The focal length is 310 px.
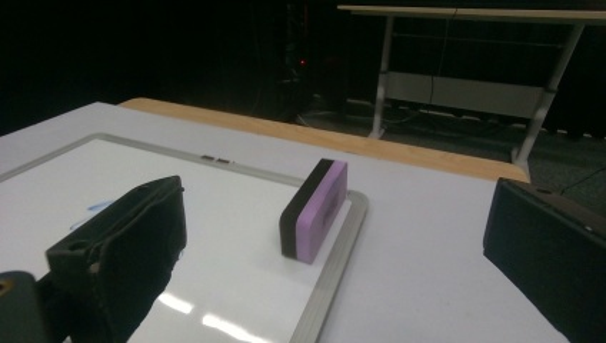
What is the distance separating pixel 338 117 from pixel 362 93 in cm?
23.5

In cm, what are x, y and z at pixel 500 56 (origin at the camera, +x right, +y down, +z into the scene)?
(96.9, -56.0, 150.5)

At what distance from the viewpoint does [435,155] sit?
0.496 meters

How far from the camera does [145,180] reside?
38.9 cm

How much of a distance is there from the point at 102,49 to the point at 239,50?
69.5cm

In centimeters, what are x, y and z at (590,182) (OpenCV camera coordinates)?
(143.0, 5.5, 153.0)

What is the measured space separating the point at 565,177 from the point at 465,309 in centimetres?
178.7

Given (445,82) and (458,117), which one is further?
(458,117)

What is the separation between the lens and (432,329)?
23.4cm

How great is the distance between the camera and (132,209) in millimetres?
68

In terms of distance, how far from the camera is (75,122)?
57.1cm

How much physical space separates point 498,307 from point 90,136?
0.573 meters

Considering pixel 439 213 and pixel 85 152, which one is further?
pixel 85 152

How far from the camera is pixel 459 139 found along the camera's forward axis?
190.0cm

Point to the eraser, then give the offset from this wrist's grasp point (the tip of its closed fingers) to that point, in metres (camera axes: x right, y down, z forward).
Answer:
[315, 209], offset (0.002, 0.026, 0.150)

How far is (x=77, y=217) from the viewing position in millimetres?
331

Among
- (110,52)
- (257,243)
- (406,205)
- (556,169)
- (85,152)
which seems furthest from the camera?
(556,169)

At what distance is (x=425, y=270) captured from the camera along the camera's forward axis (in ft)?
0.915
